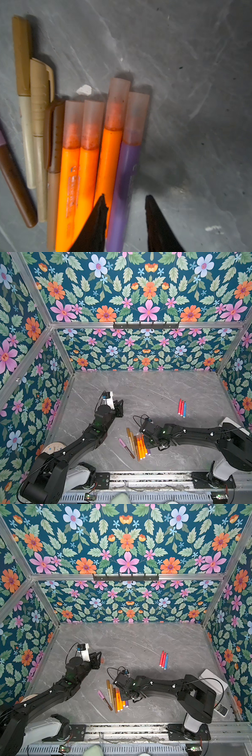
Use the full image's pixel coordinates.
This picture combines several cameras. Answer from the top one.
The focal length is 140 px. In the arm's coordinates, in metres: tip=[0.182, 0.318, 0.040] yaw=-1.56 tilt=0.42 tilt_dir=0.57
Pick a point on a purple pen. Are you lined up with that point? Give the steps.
Purple pen: pixel (126, 172)
Going straight down, the gripper lands at: (127, 189)
Offset right in the picture ≈ -0.001 m
Offset up in the picture ≈ 0.013 m
Picture right, in the arm's axes = (cos(yaw), sin(yaw)) = (cos(-1.56), sin(-1.56)) = (0.011, -1.000)
Picture up, in the arm's axes = (-sin(yaw), cos(yaw)) = (1.000, 0.011)
Move = offset right × picture right + offset up × picture up = -0.001 × (0.011, -1.000) + 0.013 × (1.000, 0.011) = (0.013, 0.001) m
New position = tip + move = (0.182, 0.318) + (0.013, 0.001) = (0.195, 0.319) m
Distance to move = √(0.013² + 0.001²) = 0.013 m
Lined up (within 0.02 m)? 0.013 < 0.02, so yes
